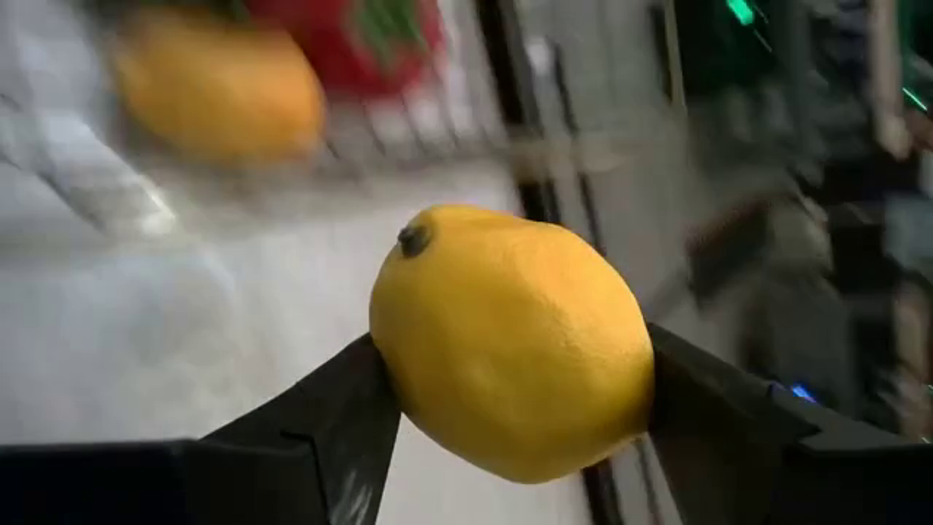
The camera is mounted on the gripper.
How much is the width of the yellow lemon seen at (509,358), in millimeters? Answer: Approx. 54 millimeters.
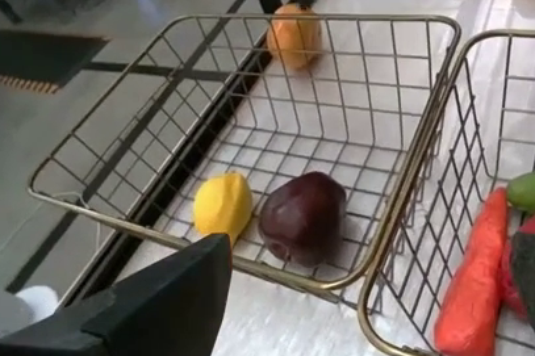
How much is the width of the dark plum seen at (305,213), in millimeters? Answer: Approx. 64 millimeters.
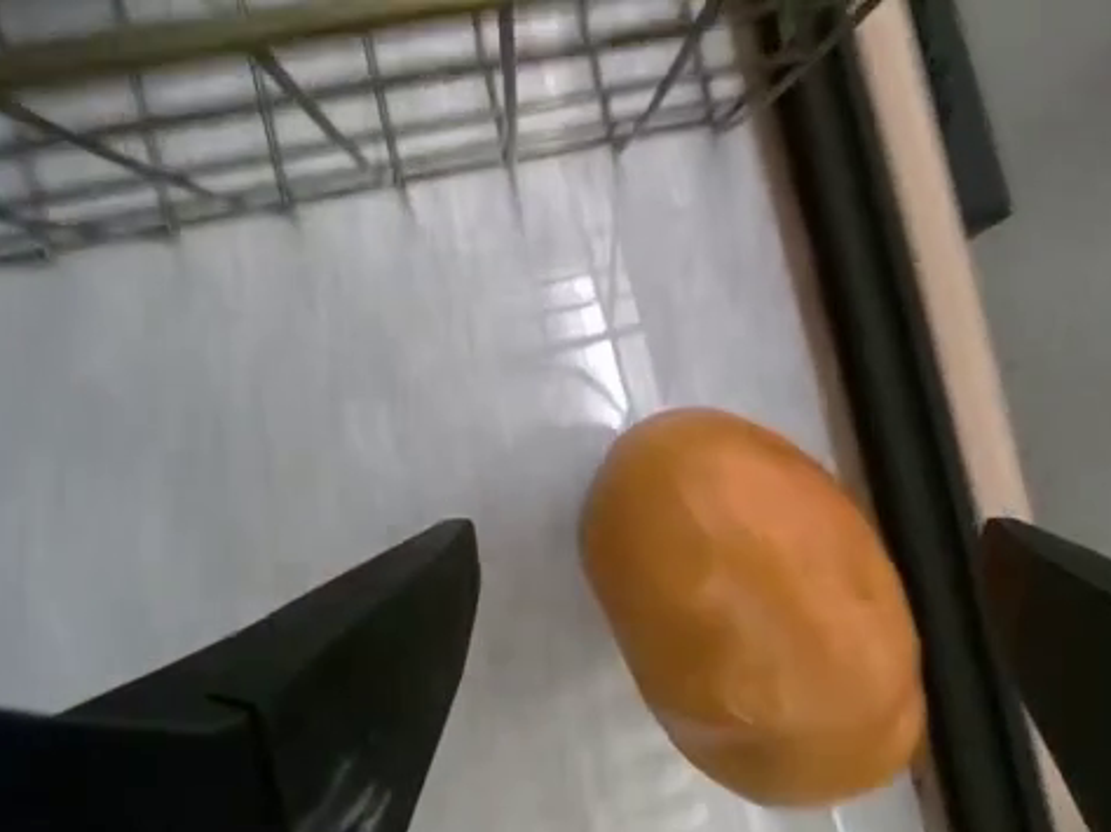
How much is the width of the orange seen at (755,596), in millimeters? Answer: Approx. 62 millimeters.
